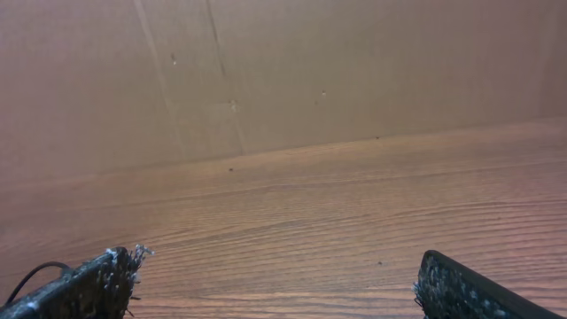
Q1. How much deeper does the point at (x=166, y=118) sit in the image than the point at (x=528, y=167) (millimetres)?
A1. 216 millimetres.

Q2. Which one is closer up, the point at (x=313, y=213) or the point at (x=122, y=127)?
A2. The point at (x=313, y=213).

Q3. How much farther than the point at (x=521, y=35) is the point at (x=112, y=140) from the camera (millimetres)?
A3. 163 millimetres.

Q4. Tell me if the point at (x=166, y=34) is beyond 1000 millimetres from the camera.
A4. No.

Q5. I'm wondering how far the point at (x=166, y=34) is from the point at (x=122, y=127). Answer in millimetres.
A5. 240 millimetres.

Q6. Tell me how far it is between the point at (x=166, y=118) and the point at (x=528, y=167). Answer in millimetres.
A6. 665 millimetres.

